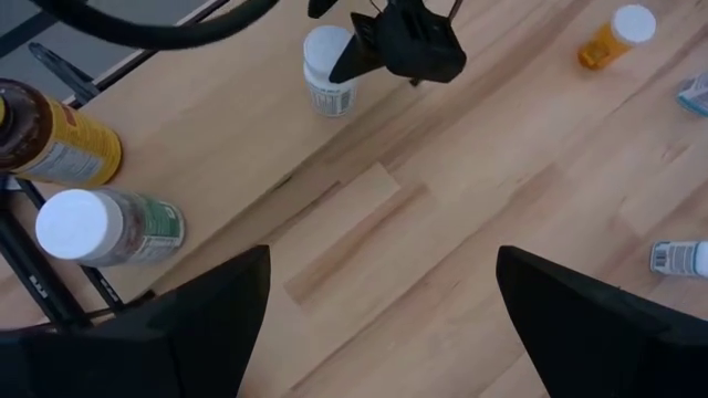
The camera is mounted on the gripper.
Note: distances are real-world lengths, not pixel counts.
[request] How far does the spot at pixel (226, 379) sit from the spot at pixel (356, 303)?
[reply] 33.7 cm.
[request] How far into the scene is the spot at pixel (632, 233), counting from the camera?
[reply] 42.6 cm.
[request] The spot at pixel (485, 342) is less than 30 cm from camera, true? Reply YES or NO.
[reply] NO.
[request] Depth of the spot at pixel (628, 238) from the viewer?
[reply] 42.5 cm.
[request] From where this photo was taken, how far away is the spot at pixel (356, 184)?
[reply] 42.3 cm.
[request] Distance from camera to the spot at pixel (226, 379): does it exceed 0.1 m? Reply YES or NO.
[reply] NO.
